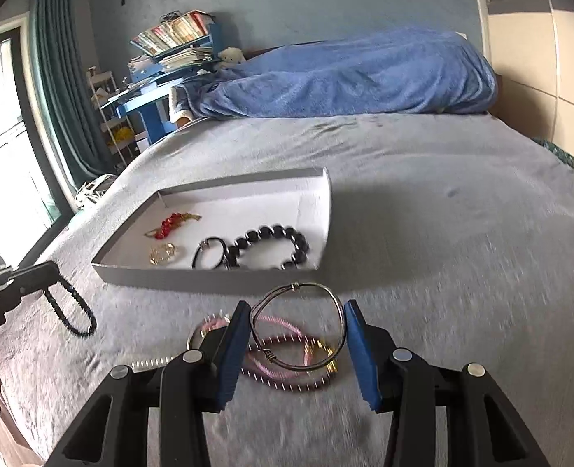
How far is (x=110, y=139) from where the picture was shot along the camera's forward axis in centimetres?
173.7

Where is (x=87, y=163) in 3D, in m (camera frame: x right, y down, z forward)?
(-1.602, -0.585, 1.515)

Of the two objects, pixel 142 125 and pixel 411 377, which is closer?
pixel 411 377

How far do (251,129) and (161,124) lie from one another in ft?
4.889

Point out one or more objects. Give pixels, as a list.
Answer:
- thin silver bangle (294,286)
- curtained window (59,79)

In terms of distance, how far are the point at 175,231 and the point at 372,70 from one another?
37.25 inches

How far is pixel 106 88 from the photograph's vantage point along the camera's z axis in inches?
60.52

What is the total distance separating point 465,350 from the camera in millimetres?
138

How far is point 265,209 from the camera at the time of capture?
341 millimetres

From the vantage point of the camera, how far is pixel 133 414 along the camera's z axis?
51 mm

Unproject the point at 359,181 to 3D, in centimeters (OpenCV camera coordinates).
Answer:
(11.0, -8.1, 37.4)

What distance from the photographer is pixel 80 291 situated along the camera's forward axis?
27.7 centimetres

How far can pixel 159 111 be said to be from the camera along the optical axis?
5.866 feet

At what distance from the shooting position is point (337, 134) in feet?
1.913

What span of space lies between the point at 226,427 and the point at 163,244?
24.8 cm

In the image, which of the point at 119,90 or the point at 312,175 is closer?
the point at 312,175

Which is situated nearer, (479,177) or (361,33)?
(479,177)

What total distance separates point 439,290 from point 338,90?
878mm
